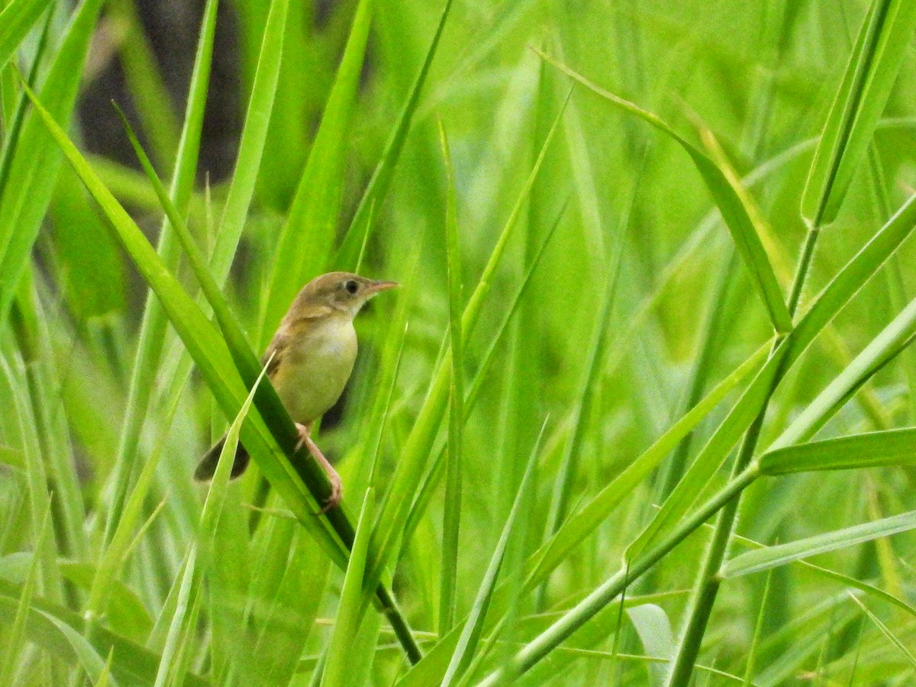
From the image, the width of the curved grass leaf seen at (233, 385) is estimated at 1.8 cm.
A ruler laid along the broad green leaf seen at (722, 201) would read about 12.9 cm.
